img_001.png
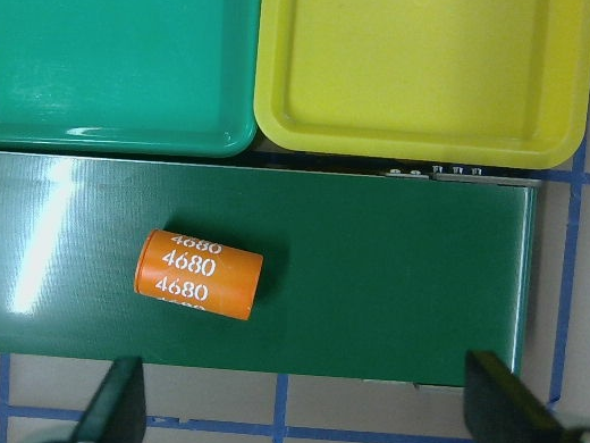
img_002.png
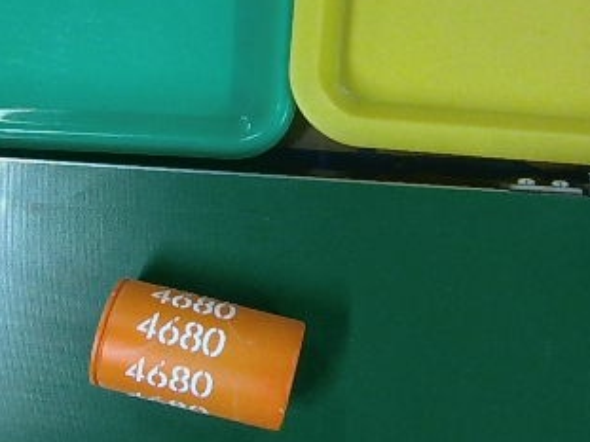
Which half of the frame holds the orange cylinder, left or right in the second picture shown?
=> left
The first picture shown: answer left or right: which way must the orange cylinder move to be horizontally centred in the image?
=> right
